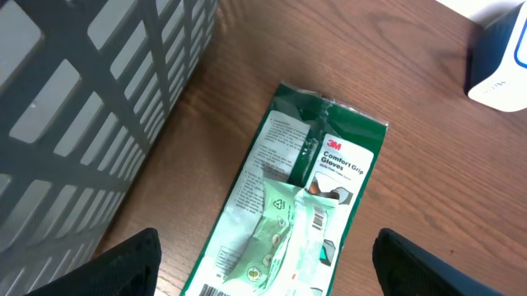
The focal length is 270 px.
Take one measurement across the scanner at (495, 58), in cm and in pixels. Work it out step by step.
Real size ≈ 13.0 cm
Edges: (495, 19), (495, 108)
Size in the image = 108 - 19 = 89 px
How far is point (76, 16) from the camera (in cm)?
7.3
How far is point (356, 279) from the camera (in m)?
0.296
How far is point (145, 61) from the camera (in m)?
0.132
